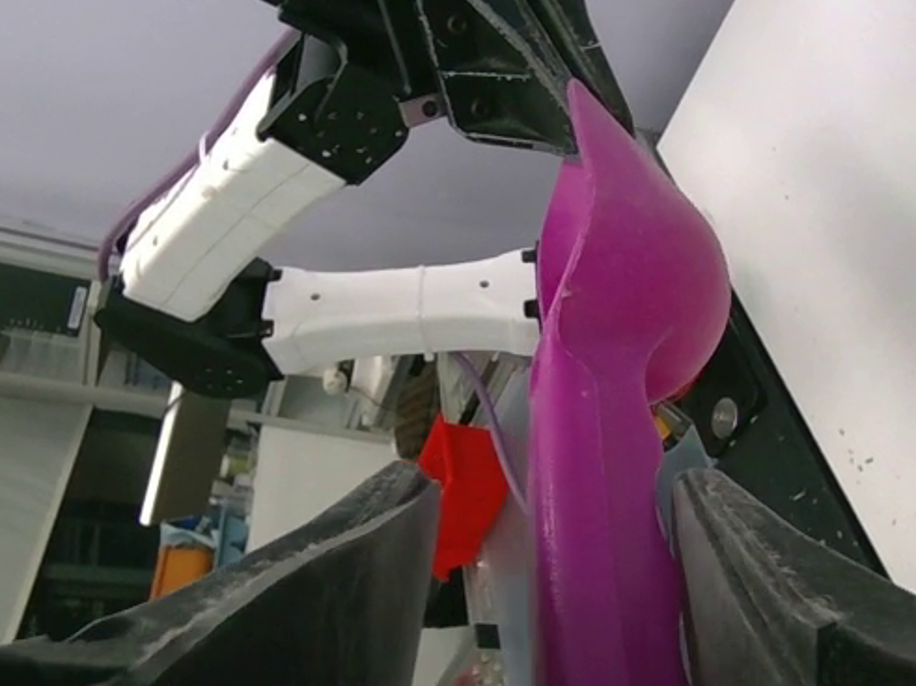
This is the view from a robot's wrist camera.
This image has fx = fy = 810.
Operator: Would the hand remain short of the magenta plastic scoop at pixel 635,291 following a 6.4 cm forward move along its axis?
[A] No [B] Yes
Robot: A
